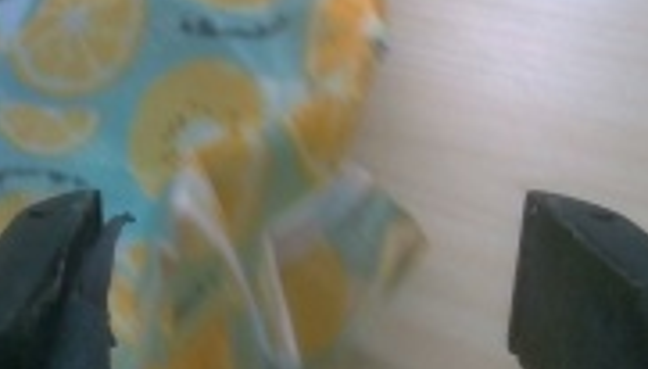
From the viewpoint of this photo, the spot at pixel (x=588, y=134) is 25.6 cm away.
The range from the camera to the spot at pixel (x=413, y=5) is 31.8 cm.
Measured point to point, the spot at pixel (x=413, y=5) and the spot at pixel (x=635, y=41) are 8.3 cm apart.
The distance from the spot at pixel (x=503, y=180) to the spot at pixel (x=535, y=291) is 15.2 cm.
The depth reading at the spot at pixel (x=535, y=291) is 9.7 cm.
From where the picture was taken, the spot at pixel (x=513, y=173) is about 24.6 cm away.
